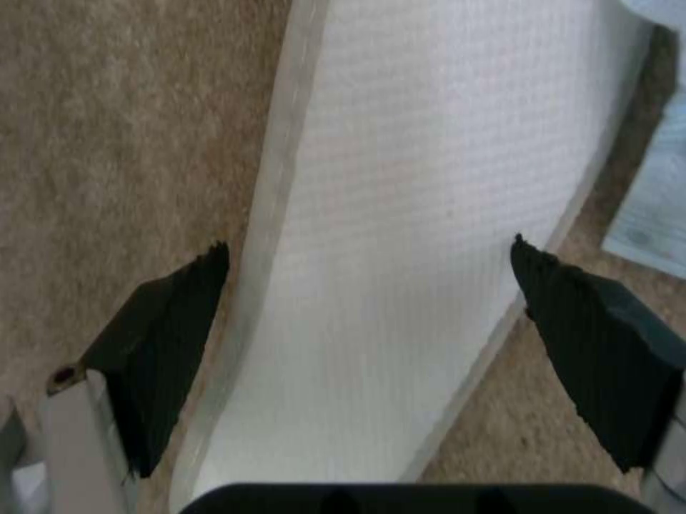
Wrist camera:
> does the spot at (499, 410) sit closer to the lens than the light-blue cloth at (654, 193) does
No.
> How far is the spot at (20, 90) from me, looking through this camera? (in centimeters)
Around 16.7 centimeters.
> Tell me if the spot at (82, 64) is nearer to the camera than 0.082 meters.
No.
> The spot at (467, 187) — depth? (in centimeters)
Around 13.7 centimeters.
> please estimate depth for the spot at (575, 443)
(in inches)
Around 5.7 inches.
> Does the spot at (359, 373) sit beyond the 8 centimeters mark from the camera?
Yes.
